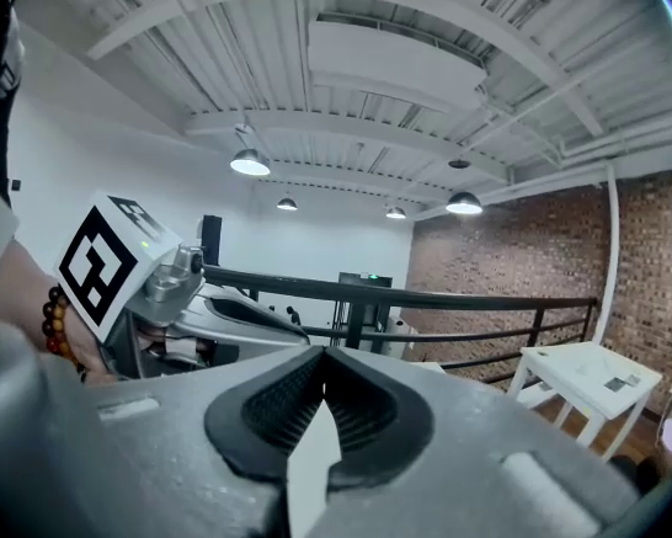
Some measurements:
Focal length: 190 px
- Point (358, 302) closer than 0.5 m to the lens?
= no
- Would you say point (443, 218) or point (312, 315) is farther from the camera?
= point (312, 315)
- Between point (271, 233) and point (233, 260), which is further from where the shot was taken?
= point (271, 233)
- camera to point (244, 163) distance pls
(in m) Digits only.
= 1.90
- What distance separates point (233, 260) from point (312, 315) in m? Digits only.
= 3.26
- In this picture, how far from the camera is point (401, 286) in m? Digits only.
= 6.59
